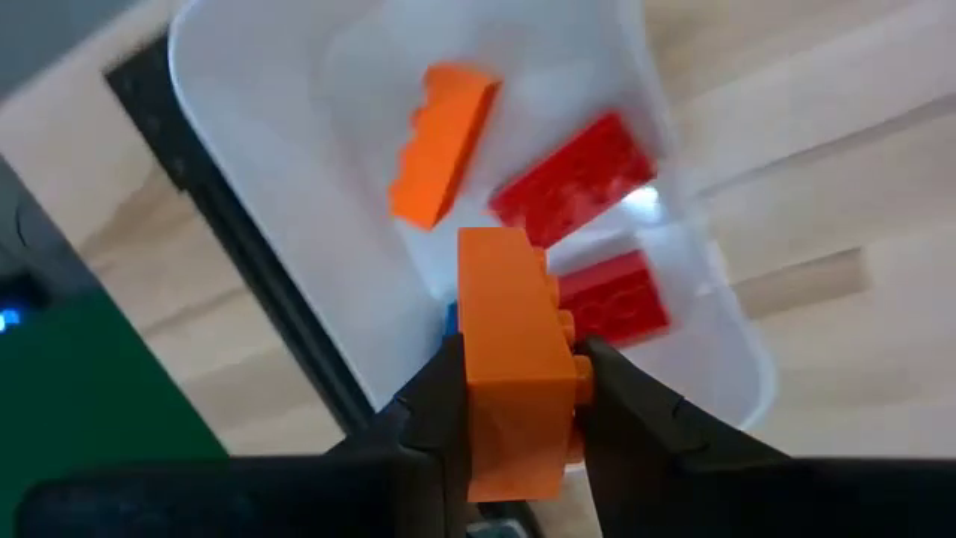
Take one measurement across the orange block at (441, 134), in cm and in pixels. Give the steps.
True size ~ 6.6 cm
Opposite edges: (407, 220), (468, 66)
Size in the image = sqrt((468 - 407)**2 + (220 - 66)**2) = 166 px
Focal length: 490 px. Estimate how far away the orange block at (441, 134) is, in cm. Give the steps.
Depth = focal length * true size / size in the image = 490 * 6.6 / 166 = 19.5 cm
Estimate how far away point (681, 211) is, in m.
0.217
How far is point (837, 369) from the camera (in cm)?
23.4
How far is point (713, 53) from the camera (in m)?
0.191
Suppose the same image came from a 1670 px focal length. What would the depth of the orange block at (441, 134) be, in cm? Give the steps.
Depth = focal length * true size / size in the image = 1670 * 6.6 / 166 = 66.4 cm
